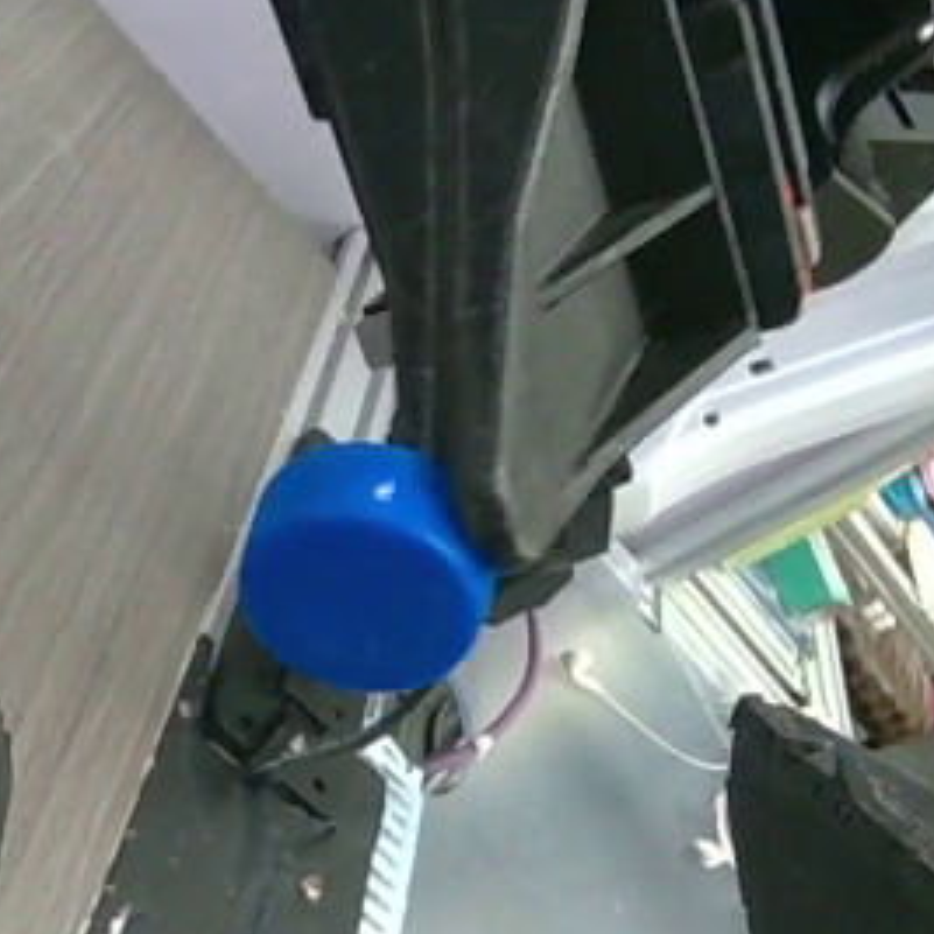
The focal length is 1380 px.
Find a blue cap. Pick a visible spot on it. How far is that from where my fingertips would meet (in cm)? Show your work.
Where the fingertips would meet: at (364, 725), depth: about 14.9 cm
Blue cap: at (365, 568), depth: about 15.5 cm
Ahead = object depth - fingertip depth = 15.5 - 14.9 = 0.6 cm
Right of the fingertips: about 0.0 cm
Down from the fingertips: about -1.7 cm
Distance = sqrt(ahead^2 + right^2 + down^2) = sqrt(0.6^2 + 0.0^2 + (-1.7)^2) = 1.8 cm
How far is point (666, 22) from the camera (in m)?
0.19
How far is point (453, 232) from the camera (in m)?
0.17
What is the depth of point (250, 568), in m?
0.16
